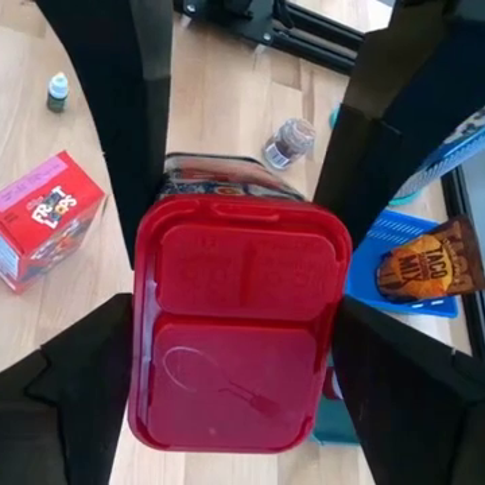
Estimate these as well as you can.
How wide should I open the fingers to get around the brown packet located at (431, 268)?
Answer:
~68 mm
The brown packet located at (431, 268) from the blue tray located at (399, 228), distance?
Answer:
~70 mm
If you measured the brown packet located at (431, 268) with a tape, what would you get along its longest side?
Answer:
~117 mm
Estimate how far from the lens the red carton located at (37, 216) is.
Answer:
~279 mm
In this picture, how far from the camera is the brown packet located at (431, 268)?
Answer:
~467 mm
